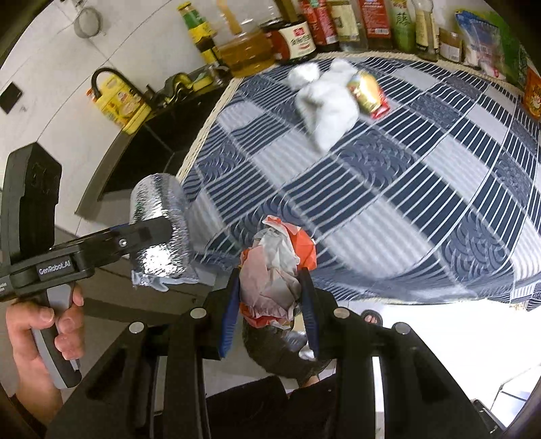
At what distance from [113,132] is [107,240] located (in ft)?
2.50

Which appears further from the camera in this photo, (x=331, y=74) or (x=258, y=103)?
(x=258, y=103)

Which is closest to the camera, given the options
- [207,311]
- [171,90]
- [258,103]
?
[207,311]

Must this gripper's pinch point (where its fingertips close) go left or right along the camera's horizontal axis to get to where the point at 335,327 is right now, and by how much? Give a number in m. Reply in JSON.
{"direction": "right", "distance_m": 0.025}

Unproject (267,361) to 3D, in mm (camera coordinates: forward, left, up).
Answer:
(479, 1, -370)

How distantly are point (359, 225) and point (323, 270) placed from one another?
2.31 inches

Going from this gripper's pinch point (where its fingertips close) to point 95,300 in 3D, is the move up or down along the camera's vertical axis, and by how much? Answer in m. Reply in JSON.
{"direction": "down", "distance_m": 0.249}

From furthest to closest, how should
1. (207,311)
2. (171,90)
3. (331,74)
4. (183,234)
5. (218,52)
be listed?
(171,90)
(218,52)
(331,74)
(183,234)
(207,311)

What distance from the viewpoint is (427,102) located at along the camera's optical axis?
0.654ft

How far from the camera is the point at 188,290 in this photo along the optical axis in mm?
1022

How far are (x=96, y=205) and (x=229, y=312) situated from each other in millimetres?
679

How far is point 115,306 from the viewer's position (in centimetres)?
62.7

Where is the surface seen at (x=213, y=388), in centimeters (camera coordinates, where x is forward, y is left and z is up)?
(94.1, 32.7, -98.5)

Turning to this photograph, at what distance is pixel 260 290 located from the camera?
10.0 centimetres

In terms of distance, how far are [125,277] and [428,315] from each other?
1321 millimetres

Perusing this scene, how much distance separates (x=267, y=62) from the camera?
387 mm

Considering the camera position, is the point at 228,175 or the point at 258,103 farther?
the point at 258,103

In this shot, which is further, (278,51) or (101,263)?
(278,51)

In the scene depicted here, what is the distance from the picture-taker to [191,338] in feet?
0.20

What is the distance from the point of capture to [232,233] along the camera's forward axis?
22.7 centimetres

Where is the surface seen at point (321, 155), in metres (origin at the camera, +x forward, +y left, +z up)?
(0.229, -0.062, 0.081)

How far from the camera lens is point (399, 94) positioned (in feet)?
0.73

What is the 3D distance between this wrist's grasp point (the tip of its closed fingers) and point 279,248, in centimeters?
2.7

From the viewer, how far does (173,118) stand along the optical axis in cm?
55.5

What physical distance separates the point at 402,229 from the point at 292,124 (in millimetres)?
203

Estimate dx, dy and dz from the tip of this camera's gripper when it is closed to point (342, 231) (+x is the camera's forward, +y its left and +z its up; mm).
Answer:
(53, -66, 31)

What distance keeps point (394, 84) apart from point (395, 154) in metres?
0.17
